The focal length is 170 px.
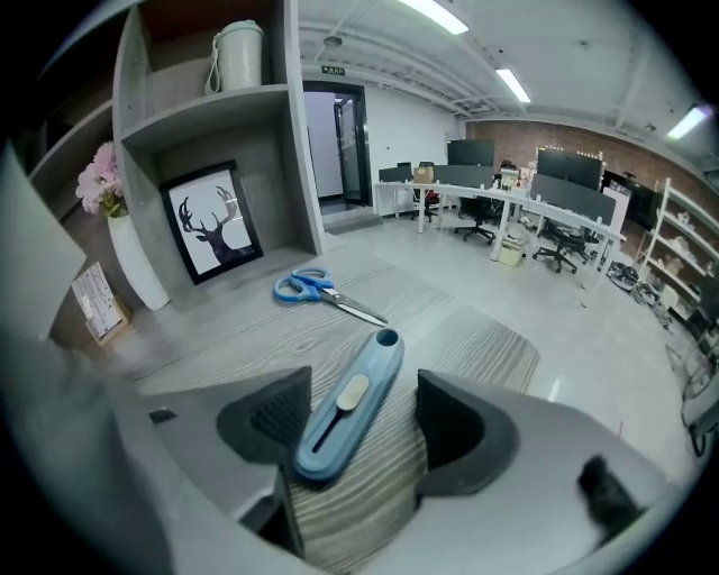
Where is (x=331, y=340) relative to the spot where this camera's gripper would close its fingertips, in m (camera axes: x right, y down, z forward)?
(-0.020, -0.008, 0.031)

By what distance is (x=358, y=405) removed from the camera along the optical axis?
8.2 cm

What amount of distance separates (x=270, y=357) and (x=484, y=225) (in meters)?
3.48

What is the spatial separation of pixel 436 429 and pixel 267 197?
1.385ft

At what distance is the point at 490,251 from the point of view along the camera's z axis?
6.227 feet

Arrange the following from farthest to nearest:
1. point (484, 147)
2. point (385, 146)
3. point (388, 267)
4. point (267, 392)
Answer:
point (385, 146) > point (484, 147) > point (388, 267) > point (267, 392)

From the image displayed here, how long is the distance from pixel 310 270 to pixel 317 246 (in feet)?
0.23

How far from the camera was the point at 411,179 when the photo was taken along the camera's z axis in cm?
230.6

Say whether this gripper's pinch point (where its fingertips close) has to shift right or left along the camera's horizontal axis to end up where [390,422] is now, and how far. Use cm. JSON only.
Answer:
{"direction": "right", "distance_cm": 2.2}

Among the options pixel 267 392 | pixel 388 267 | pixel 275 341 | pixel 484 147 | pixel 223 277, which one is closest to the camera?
pixel 267 392

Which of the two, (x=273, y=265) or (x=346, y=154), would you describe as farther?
(x=346, y=154)

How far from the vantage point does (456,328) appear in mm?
136

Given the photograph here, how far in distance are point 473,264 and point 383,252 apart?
3.401 ft

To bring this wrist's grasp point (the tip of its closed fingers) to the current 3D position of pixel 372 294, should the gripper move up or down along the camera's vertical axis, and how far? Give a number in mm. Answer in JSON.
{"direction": "up", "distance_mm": 45}

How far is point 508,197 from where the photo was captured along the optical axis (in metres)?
1.25

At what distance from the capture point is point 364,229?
9.537 ft

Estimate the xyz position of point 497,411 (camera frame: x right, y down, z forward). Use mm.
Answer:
(44, 41, 40)

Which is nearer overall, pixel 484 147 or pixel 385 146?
pixel 484 147

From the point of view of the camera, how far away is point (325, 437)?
70 mm

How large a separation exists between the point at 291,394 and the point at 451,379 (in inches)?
3.07

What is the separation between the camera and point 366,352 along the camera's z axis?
11.2 centimetres

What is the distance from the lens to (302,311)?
172 mm

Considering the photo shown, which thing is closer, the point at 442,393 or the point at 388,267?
the point at 442,393

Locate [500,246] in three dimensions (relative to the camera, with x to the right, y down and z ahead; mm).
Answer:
(1546, -468, 1589)

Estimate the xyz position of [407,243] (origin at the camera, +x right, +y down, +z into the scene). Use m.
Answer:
(0.590, -0.608, 2.231)

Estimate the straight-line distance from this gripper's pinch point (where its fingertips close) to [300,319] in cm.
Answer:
8.2

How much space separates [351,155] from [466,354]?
12.193 feet
